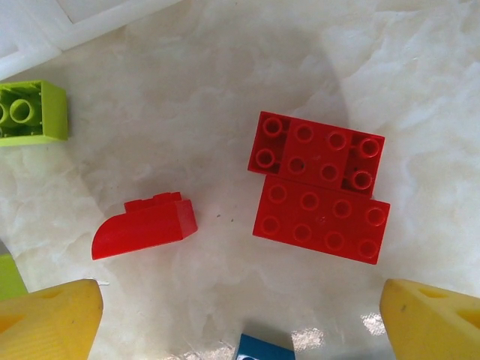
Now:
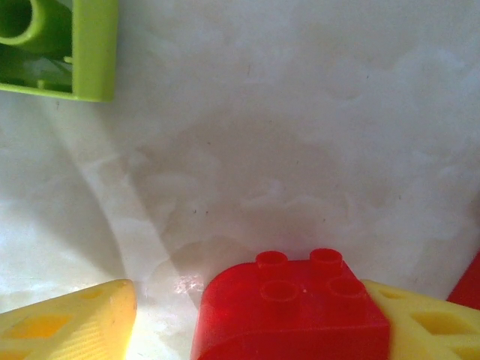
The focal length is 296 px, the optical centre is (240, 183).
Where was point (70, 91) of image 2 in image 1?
[42, 134]
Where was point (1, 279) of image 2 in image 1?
[24, 242]
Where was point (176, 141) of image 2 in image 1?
[99, 154]
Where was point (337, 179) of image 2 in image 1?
[177, 157]
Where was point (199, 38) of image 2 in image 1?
[102, 107]
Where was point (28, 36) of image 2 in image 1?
[28, 118]
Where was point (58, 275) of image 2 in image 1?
[50, 235]
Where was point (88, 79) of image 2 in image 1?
[50, 129]
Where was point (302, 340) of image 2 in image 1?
[138, 218]
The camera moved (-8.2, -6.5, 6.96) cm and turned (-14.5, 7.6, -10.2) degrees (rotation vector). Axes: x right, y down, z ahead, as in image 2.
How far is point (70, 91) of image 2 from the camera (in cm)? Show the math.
Same point in image 1: (42, 134)
Lens distortion: small
Without the rotation = (42, 134) rotated by (14.5, -7.6, 10.2) degrees = (-24, -6)
Shift in y = -6 − 91 = -97 px
Pixels from centre = -6 − 183 = -189 px
Depth = (focal length × move down − pixels from centre × move ahead) / shift = (296 × (-6.5) − (-189) × 6.96) / (-97) = (-1924 − (-1315.44)) / (-97) = -608.56 / (-97) = 6.3 cm
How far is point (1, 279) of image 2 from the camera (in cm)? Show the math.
Same point in image 1: (24, 242)
Lens distortion: small
Without the rotation = (24, 242) rotated by (14.5, -7.6, 10.2) degrees = (-44, 122)
Shift in y = 122 − 279 = -157 px
Pixels from centre = 122 − 183 = -61 px
Depth = (focal length × move down − pixels from centre × move ahead) / shift = (296 × (-6.5) − (-61) × 6.96) / (-157) = (-1924 − (-424.56)) / (-157) = -1499.44 / (-157) = 9.6 cm
